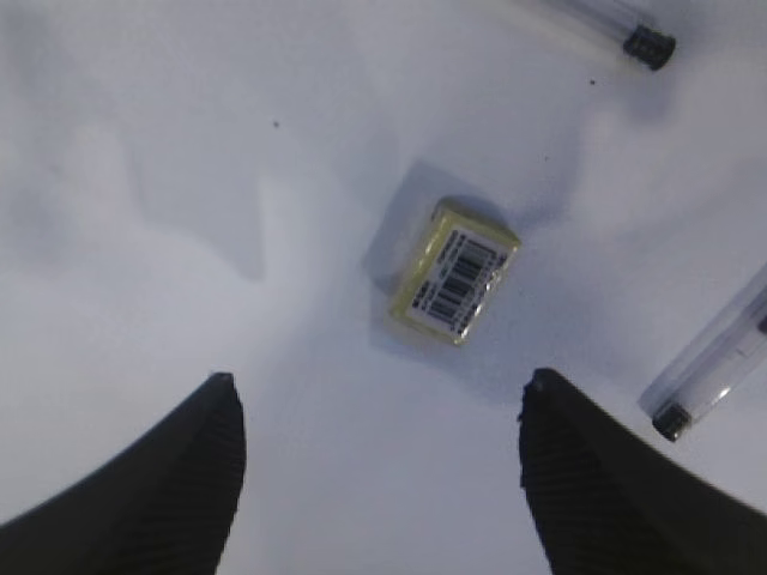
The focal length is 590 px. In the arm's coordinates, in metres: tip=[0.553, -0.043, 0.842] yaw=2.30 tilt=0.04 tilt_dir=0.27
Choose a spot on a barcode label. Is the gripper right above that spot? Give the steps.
Barcode label: pixel (456, 285)
Where the gripper would land: (379, 286)
Offset right in the image ≈ 0.019 m
Offset up in the image ≈ 0.007 m
Image right, in the arm's axes = (cos(yaw), sin(yaw)) = (cos(2.30), sin(2.30)) = (-0.666, 0.746)
Image up, in the arm's axes = (-sin(yaw), cos(yaw)) = (-0.746, -0.666)
Move = offset right × image right + offset up × image up = 0.019 × (-0.666, 0.746) + 0.007 × (-0.746, -0.666) = (-0.018, 0.010) m
New position = tip + move = (0.553, -0.043) + (-0.018, 0.010) = (0.535, -0.033) m
Distance to move = √((-0.018)² + 0.010²) = 0.021 m
Lined up (within 0.02 m)? 0.021 ≥ 0.02, so no
